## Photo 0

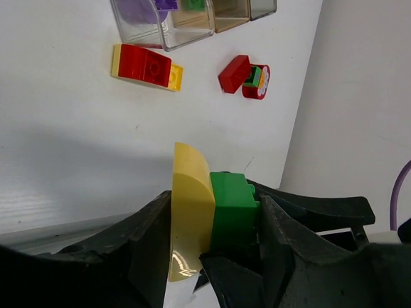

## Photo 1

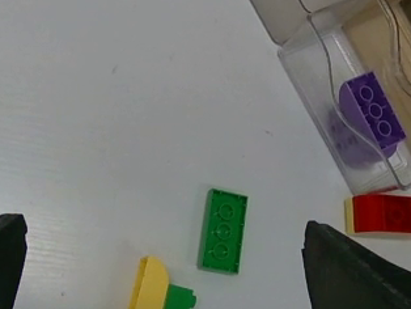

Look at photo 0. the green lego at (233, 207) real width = 21 millimetres
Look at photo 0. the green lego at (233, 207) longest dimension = 39 millimetres
